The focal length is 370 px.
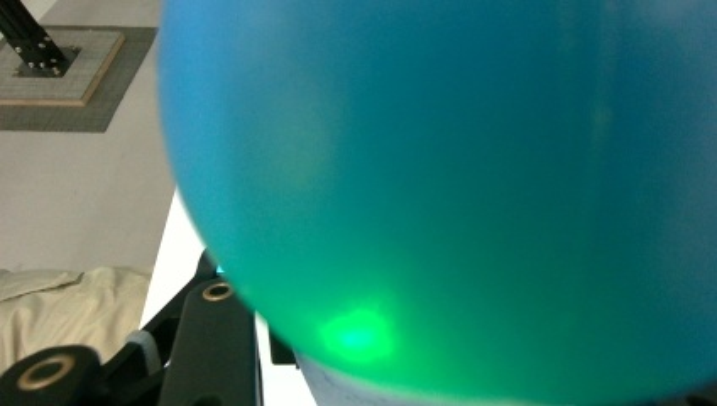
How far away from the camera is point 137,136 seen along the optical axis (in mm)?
1155

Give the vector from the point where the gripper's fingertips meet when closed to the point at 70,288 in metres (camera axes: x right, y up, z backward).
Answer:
(-0.288, -0.077, -0.242)

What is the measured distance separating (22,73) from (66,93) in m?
0.217

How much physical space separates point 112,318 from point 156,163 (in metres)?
0.871

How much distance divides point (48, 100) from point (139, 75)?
0.292 m

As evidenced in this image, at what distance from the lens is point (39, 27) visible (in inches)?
48.86

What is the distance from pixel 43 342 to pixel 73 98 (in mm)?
1223

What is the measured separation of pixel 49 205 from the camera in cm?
101.1

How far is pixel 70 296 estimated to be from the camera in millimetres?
348

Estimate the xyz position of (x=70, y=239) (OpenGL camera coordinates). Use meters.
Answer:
(-0.753, -0.096, -0.954)

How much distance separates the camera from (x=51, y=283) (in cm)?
35.1

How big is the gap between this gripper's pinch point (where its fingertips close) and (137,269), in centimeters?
37.2

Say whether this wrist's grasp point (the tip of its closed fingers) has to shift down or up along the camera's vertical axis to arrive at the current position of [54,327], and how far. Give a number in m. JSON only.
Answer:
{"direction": "down", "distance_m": 0.106}

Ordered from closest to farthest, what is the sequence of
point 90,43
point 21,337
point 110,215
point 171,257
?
point 171,257 → point 21,337 → point 110,215 → point 90,43

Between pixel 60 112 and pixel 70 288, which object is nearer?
pixel 70 288

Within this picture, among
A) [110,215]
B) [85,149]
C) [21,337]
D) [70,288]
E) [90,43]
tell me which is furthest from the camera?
[90,43]

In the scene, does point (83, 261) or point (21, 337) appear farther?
point (83, 261)

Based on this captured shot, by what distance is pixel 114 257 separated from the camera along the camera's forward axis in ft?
3.024

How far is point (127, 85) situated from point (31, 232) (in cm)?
59.5

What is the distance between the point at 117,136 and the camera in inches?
45.45

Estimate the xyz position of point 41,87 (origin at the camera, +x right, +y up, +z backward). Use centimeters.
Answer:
(-108.8, 39.7, -125.5)

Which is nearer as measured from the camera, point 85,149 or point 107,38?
point 85,149

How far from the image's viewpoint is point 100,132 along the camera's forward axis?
3.816 feet

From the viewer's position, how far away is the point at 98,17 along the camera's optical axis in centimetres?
151.0

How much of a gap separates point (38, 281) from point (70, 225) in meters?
0.774

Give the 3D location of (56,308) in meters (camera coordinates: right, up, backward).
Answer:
(-0.279, -0.098, -0.338)
